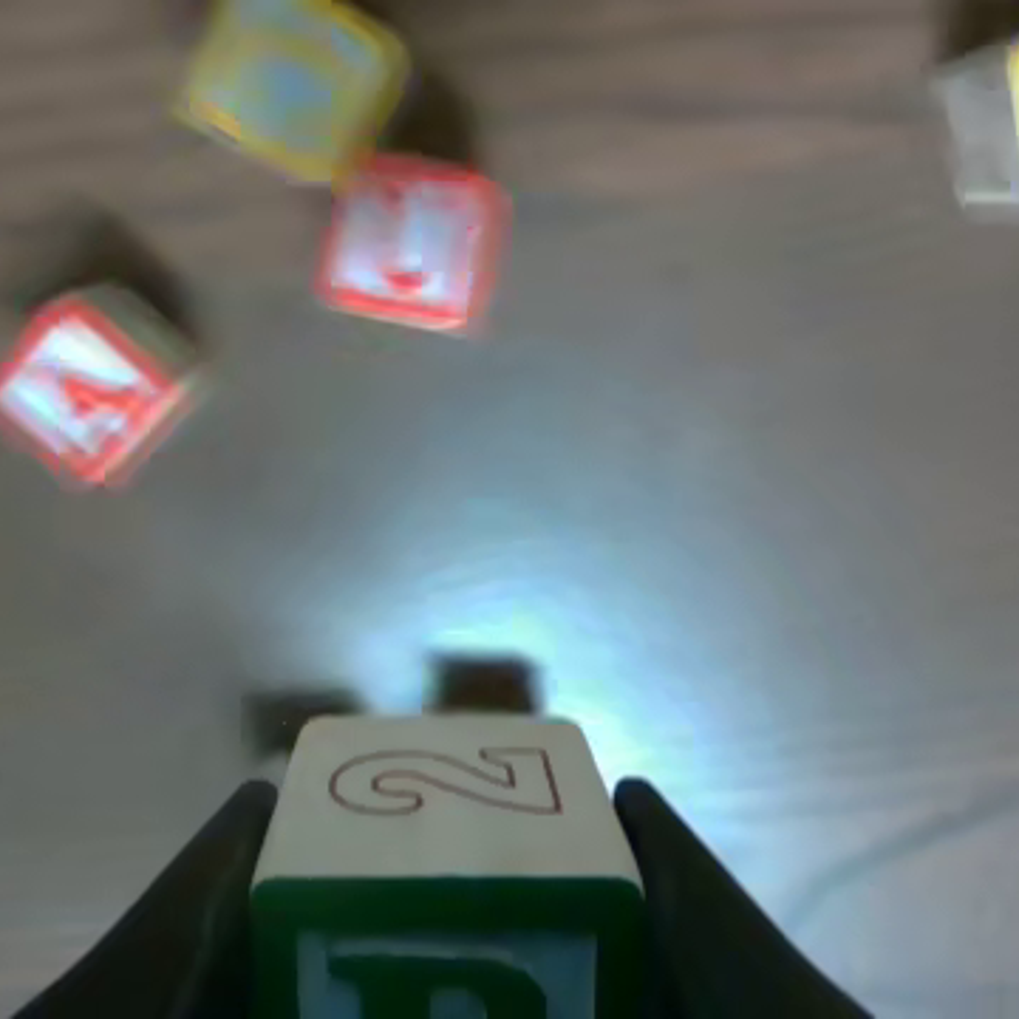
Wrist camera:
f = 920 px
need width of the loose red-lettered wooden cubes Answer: Approximately 3.5cm.
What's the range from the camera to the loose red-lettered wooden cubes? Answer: Approximately 18.8cm.
